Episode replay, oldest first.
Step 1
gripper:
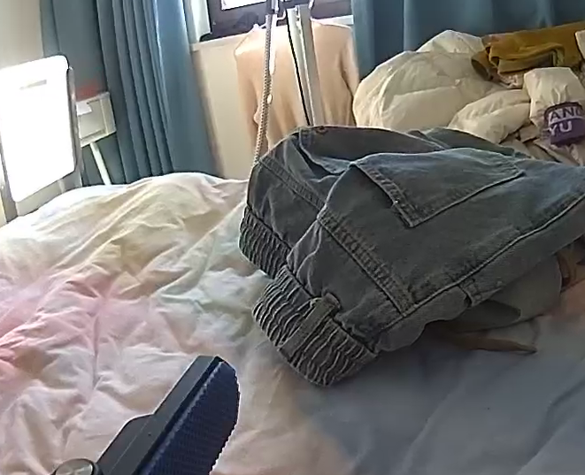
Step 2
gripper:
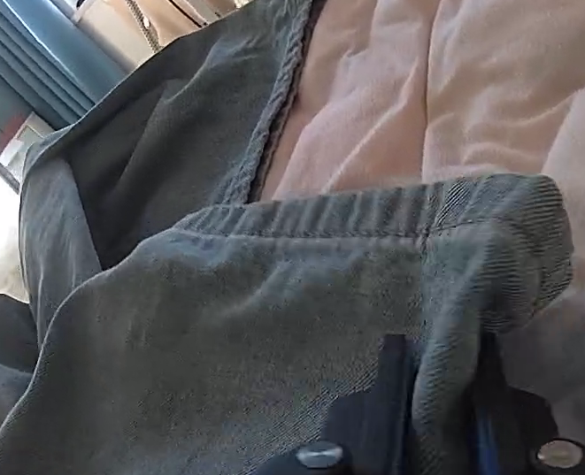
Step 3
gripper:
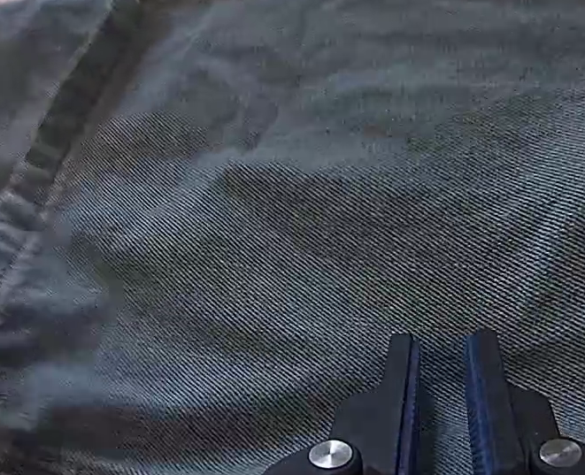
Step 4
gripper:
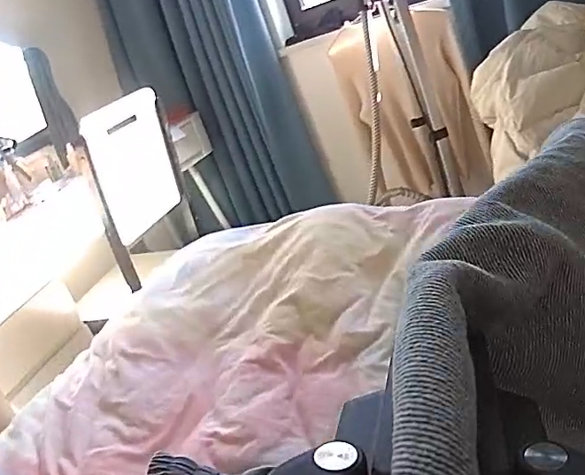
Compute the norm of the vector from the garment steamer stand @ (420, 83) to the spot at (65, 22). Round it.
141 cm
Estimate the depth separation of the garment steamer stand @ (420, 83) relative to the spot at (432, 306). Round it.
123 cm
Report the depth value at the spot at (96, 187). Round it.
129 cm
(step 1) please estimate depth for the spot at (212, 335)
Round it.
50 cm
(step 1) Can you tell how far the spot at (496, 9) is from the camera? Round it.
140 cm
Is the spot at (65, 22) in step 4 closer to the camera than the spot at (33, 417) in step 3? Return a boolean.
false
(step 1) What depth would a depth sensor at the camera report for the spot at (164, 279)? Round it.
60 cm
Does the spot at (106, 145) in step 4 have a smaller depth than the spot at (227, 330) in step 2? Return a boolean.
false
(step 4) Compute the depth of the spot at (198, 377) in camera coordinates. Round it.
59 cm
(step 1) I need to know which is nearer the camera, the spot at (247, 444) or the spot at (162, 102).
the spot at (247, 444)
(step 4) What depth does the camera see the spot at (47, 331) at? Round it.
133 cm
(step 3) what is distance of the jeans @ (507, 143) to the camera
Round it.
13 cm
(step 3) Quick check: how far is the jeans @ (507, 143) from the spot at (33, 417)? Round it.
15 cm
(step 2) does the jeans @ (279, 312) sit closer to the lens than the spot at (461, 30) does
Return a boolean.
true
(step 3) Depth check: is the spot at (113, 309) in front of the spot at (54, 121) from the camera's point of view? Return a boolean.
true
